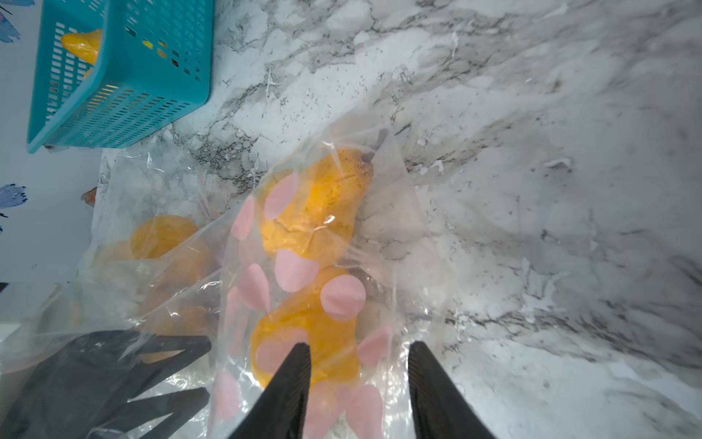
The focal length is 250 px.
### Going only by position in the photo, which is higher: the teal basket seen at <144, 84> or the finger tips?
the teal basket seen at <144, 84>

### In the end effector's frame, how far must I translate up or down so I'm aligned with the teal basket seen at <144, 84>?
3.5 inches up

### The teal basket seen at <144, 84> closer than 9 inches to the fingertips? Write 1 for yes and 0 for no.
0

